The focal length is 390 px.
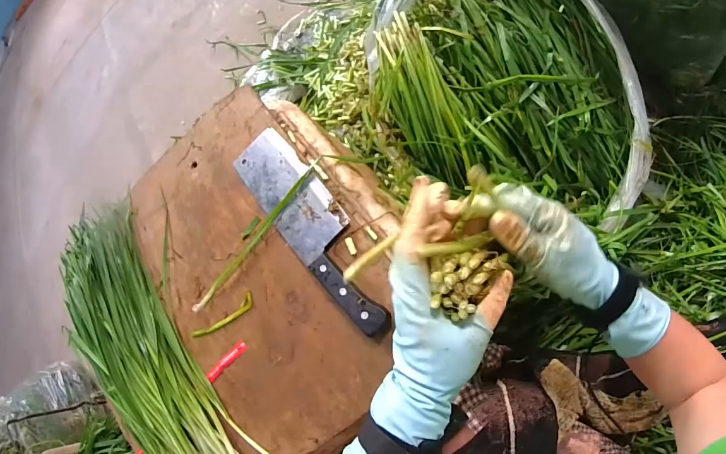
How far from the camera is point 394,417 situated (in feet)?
0.810

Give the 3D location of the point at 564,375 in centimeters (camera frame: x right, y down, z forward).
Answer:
(26.2, 21.1, 44.7)

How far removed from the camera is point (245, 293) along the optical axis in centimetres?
43.1

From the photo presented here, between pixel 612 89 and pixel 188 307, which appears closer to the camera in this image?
pixel 188 307

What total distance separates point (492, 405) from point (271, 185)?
336 mm

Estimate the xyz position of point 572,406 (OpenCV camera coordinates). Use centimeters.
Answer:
(23.4, 22.1, 37.4)

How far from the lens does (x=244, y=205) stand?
457mm

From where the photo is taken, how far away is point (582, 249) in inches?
10.01

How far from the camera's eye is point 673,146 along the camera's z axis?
585 mm

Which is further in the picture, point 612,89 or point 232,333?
point 612,89

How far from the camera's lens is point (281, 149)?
0.454m

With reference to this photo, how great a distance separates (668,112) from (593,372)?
0.572 m

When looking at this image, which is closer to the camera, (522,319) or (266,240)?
(266,240)

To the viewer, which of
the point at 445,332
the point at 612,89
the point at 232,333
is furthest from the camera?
the point at 612,89

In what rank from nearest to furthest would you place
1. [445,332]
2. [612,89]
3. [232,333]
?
[445,332]
[232,333]
[612,89]

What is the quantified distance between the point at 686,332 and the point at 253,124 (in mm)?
534

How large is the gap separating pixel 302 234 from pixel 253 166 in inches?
4.56

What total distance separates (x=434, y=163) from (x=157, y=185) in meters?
0.410

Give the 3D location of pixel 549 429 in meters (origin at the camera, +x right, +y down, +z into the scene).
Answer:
(0.165, 0.199, 0.301)

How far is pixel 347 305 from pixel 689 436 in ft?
1.103

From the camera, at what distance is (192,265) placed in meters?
0.465

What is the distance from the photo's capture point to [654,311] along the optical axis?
0.247m

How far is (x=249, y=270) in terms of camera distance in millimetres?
435
